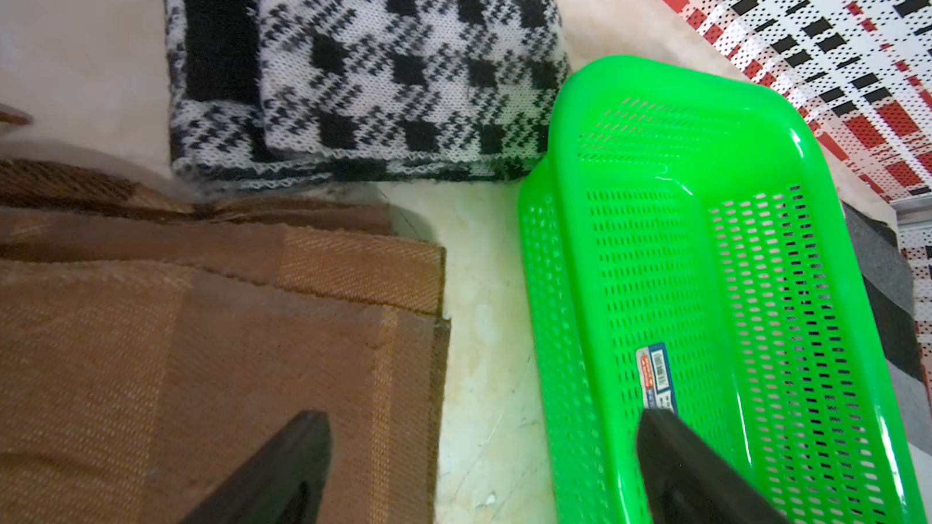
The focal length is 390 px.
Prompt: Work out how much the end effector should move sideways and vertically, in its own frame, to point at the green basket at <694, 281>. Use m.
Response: 0.19 m to the right, then 0.12 m down

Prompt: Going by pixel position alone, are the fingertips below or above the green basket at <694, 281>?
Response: Below

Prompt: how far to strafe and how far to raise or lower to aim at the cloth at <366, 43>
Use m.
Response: 0.06 m to the left, then 0.07 m up

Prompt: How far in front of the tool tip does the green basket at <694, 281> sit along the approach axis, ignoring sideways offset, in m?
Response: About 0.21 m

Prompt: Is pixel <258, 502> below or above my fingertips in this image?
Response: Below

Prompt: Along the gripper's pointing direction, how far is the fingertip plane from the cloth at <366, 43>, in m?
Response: About 0.16 m

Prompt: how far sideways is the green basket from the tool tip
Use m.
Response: 0.19 m to the right

